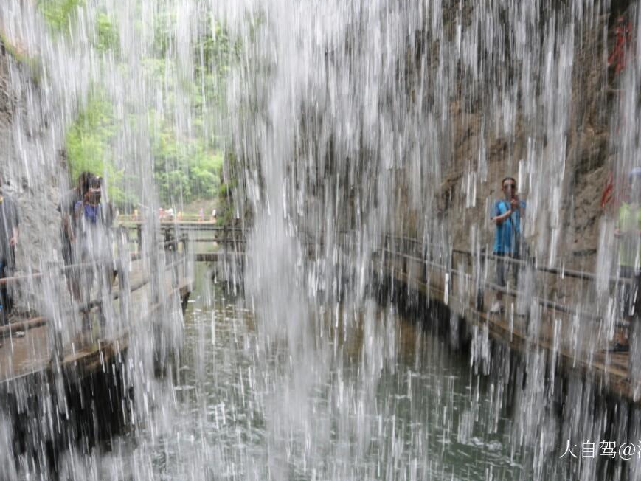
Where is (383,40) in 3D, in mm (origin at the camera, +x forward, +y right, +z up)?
(19742, 2324, 7384)

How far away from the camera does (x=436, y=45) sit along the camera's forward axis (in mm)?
16804

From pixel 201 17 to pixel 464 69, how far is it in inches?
483

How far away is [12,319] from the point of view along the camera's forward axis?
811cm

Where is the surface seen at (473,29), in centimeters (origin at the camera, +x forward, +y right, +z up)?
(1466, 421, 580)

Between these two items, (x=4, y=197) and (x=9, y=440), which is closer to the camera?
(x=9, y=440)

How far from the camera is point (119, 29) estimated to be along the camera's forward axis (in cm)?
2042

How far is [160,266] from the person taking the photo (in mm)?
9390

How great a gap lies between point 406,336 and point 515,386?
161 inches

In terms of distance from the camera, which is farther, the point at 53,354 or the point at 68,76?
the point at 68,76

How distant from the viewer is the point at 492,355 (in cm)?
798

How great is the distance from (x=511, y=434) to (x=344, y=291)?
33.3 ft

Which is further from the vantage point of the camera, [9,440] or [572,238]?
[572,238]

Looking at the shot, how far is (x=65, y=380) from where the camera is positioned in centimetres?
535

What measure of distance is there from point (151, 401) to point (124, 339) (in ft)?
3.47

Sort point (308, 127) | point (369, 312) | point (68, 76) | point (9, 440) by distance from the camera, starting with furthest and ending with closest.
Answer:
point (308, 127)
point (68, 76)
point (369, 312)
point (9, 440)

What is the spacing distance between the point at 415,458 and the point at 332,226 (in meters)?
19.2

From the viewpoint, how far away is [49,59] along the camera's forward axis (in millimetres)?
14876

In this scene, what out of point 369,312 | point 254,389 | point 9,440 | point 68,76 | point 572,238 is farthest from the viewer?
point 68,76

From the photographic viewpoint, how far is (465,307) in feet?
29.7

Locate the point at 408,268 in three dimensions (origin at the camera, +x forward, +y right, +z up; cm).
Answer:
(1480, 244, -79)

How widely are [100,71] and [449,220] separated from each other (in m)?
13.9

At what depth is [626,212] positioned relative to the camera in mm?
5512
